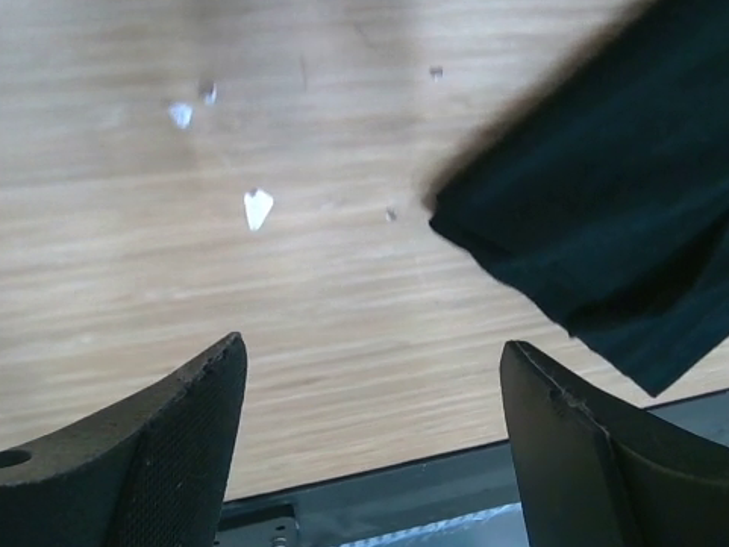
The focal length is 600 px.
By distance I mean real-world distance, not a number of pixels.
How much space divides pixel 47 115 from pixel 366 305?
0.437 ft

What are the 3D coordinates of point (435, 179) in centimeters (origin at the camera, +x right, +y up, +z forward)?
(2.5, 3.2, 20.4)

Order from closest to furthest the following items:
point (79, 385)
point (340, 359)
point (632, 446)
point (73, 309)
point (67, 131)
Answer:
point (632, 446)
point (67, 131)
point (73, 309)
point (79, 385)
point (340, 359)

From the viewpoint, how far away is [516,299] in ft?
0.882

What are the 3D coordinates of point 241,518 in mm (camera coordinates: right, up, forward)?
(-75, -151, 370)

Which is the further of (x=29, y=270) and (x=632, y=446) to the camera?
(x=29, y=270)

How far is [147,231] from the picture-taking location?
0.192m

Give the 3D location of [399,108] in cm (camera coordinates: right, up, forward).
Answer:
(1.1, 5.0, 17.9)

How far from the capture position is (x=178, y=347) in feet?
0.784

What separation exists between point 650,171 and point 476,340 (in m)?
0.111

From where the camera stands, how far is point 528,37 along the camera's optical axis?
0.560 feet

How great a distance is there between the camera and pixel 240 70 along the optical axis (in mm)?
159

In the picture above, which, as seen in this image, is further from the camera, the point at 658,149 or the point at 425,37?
the point at 658,149

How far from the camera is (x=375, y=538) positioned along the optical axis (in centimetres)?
44.8

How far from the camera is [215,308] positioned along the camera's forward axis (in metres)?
0.227

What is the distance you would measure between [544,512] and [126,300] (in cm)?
16.1

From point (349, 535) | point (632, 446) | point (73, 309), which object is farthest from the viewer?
point (349, 535)

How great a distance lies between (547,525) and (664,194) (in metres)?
0.168

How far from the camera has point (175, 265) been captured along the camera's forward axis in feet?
0.676

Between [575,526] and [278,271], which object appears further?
[278,271]

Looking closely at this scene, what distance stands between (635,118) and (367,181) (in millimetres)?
94

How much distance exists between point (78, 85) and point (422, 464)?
0.303 meters

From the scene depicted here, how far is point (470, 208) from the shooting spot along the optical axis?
0.692 ft
